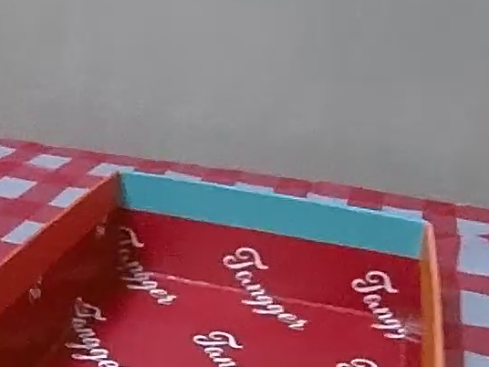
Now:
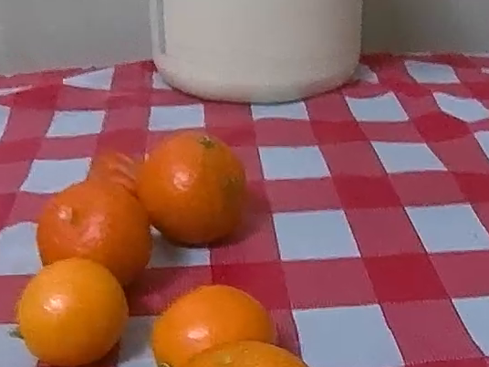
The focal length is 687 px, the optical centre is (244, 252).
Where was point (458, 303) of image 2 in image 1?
out of view
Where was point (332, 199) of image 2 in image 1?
out of view
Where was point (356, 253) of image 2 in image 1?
out of view
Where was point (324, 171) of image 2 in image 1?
out of view
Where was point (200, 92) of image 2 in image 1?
out of view
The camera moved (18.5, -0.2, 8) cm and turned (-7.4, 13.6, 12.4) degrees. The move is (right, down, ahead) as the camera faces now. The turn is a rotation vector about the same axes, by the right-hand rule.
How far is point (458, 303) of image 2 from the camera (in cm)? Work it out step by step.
Match in image 1: out of view, so can't triangulate
Depth ≈ 22.3 cm
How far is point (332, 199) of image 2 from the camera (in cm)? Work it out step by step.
Match in image 1: out of view, so can't triangulate
Depth ≈ 28.5 cm
